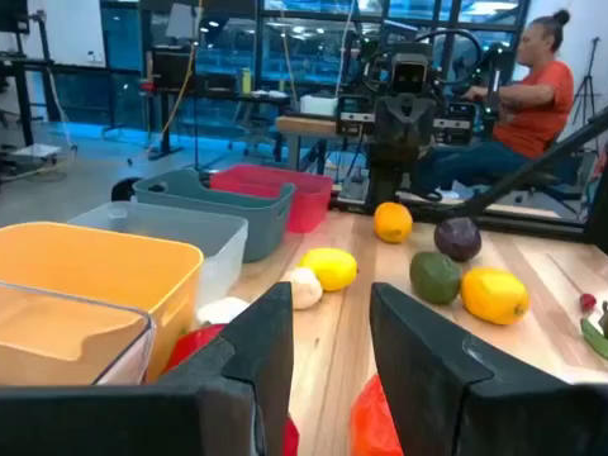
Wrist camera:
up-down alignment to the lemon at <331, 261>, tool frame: Down: 14 cm.
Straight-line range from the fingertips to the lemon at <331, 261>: 36 cm.
